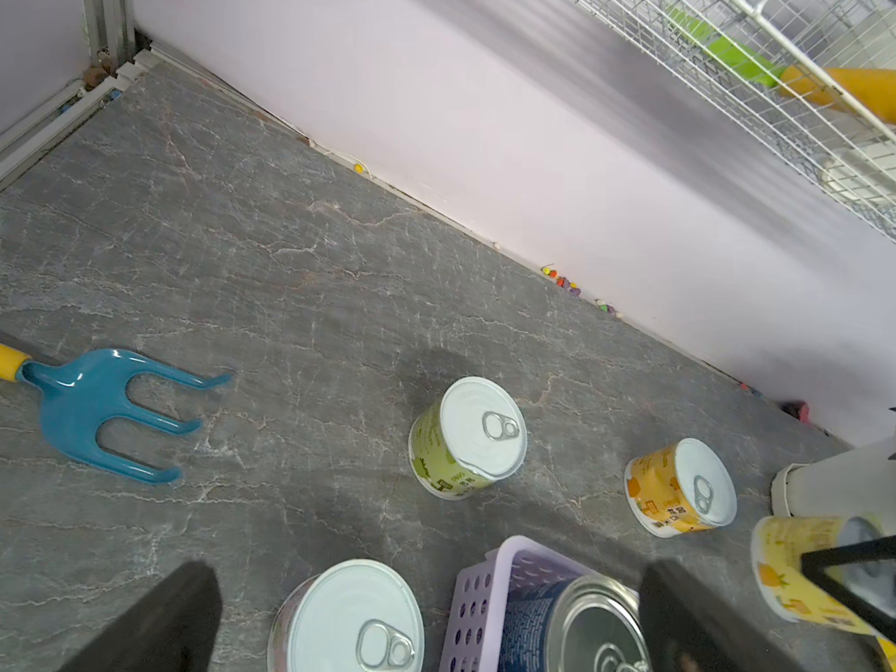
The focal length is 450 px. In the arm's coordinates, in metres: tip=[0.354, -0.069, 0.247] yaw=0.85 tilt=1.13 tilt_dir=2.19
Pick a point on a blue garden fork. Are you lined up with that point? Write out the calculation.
Blue garden fork: pixel (83, 388)
Where the gripper would land if it went straight down: (253, 635)
Offset right in the picture ~ -0.131 m
Offset up in the picture ~ 0.123 m
Picture right, in the arm's axes = (cos(yaw), sin(yaw)) = (cos(0.85), sin(0.85)) = (0.660, 0.751)
Picture up, in the arm's axes = (-sin(yaw), cos(yaw)) = (-0.751, 0.660)
Move = offset right * picture right + offset up * picture up = -0.131 * (0.660, 0.751) + 0.123 * (-0.751, 0.660) = (-0.179, -0.017) m
New position = tip + move = (0.354, -0.069) + (-0.179, -0.017) = (0.175, -0.086) m
Length of the move = sqrt((-0.179)**2 + (-0.017)**2) = 0.180 m
Lined up (within 0.02 m)? 0.180 >= 0.02, so no
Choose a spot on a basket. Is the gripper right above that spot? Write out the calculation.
Basket: pixel (524, 563)
Where the gripper would land if it went straight down: (253, 635)
Offset right in the picture ~ 0.154 m
Offset up in the picture ~ 0.037 m
Picture right, in the arm's axes = (cos(yaw), sin(yaw)) = (cos(0.85), sin(0.85)) = (0.660, 0.751)
Picture up, in the arm's axes = (-sin(yaw), cos(yaw)) = (-0.751, 0.660)
Move = offset right * picture right + offset up * picture up = 0.154 * (0.660, 0.751) + 0.037 * (-0.751, 0.660) = (0.074, 0.140) m
New position = tip + move = (0.354, -0.069) + (0.074, 0.140) = (0.428, 0.071) m
Length of the move = sqrt(0.074**2 + 0.140**2) = 0.158 m
Lined up (within 0.02 m)? 0.158 >= 0.02, so no
